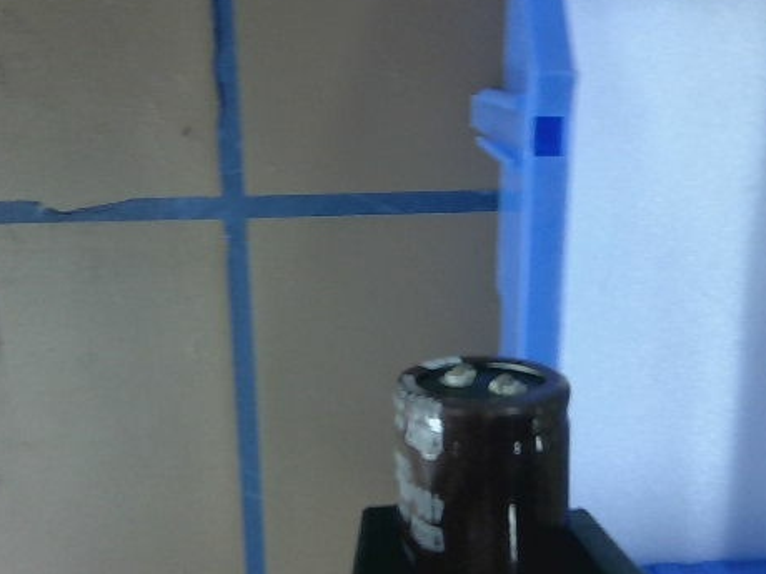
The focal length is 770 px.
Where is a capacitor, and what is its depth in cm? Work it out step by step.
Pixel: (482, 430)
Edge pixels: (398, 512), (565, 512)
Size in the image = 565 − 398 = 167 px
True size ≈ 3.0 cm
Depth = focal length × true size / size in the image = 770 × 3.0 / 167 = 13.8 cm
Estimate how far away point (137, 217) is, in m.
0.335
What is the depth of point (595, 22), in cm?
31.6
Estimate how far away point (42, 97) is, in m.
0.322
